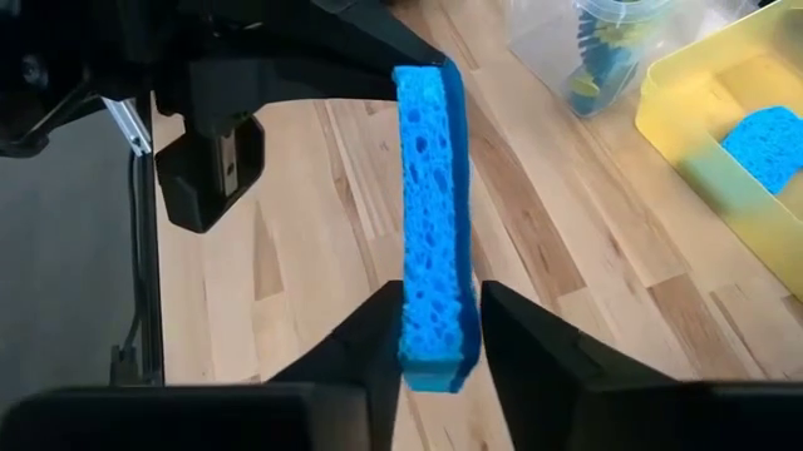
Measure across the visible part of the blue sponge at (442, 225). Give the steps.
Real span ≈ 1.7 cm
Endpoints: (404, 226), (470, 225)
Apparent span = √((470 − 404)² + (226 − 225)²) = 66 px
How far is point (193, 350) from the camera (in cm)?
39.7
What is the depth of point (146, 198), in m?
0.487
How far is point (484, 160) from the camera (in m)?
0.428
